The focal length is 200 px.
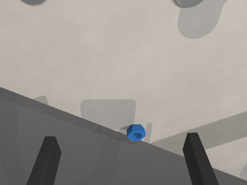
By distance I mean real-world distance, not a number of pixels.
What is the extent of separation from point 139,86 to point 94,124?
3.699ft

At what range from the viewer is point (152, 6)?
15.1 cm

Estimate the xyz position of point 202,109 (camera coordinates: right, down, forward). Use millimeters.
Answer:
(89, 19, 229)

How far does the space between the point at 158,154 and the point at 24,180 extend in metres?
1.185

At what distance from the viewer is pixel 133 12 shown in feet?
0.501

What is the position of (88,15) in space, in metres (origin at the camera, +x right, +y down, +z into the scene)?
(-0.027, -0.058, 0.153)

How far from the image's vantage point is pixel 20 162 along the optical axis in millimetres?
1563

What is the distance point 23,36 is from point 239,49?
0.599ft

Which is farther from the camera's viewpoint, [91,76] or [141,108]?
[141,108]

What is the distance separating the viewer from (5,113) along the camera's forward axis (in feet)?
3.901

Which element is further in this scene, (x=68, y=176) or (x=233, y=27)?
(x=68, y=176)

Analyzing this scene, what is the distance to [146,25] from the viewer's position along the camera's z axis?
16.0 cm

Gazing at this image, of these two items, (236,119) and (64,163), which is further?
(64,163)

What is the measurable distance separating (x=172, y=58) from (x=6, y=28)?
138 mm

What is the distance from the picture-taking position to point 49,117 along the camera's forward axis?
1228 millimetres

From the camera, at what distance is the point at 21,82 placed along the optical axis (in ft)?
0.634

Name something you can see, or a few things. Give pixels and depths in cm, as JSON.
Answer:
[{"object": "nut", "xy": [135, 129], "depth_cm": 23.5}]

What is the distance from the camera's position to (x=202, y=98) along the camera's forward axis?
217 millimetres
